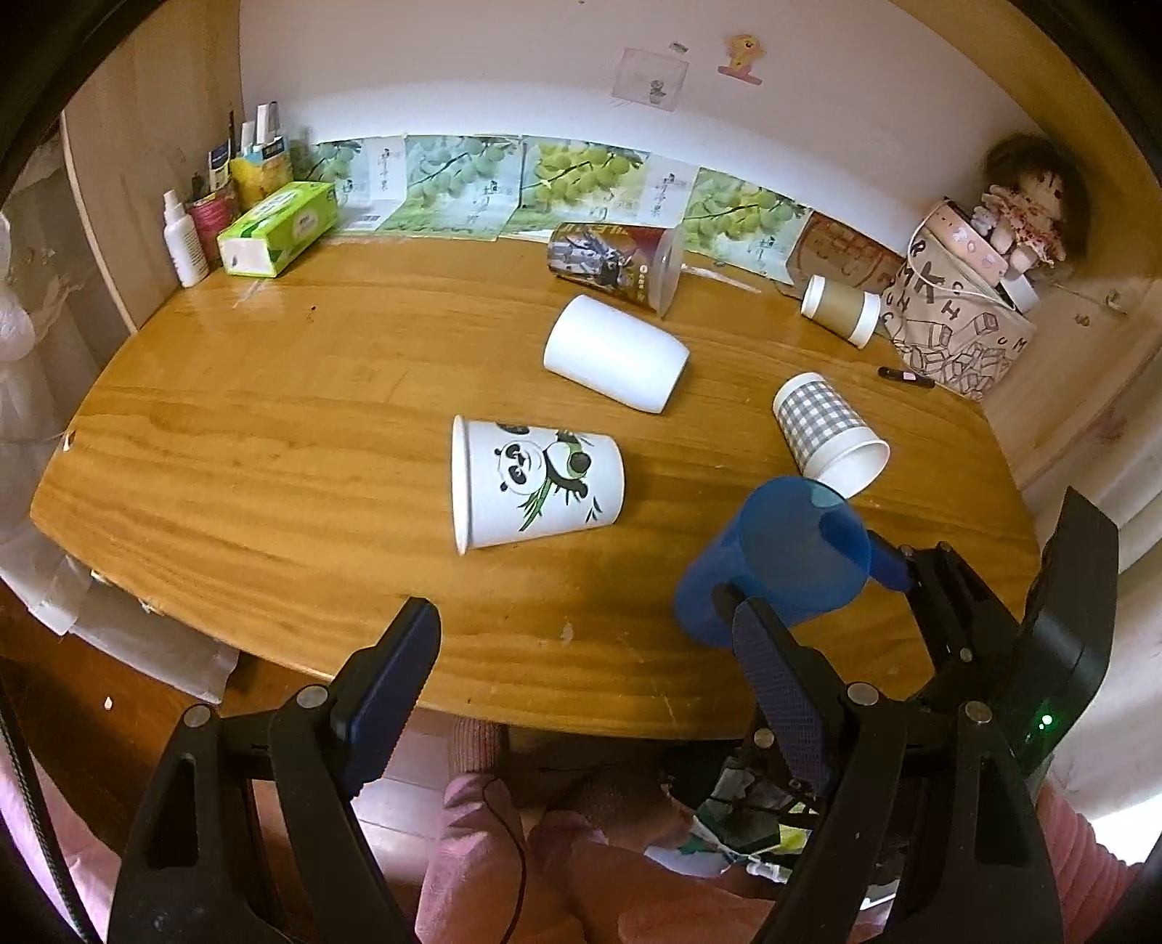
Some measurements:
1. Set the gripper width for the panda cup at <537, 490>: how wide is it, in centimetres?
Approximately 5.6 centimetres.
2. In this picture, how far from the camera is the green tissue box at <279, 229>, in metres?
That's 0.324 metres.
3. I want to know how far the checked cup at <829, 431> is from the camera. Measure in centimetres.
It's 28.4 centimetres away.
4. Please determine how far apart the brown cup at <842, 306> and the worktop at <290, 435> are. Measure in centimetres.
53.8 centimetres or so.
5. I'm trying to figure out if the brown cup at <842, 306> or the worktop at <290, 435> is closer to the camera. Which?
The worktop.
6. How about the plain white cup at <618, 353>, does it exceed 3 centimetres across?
yes
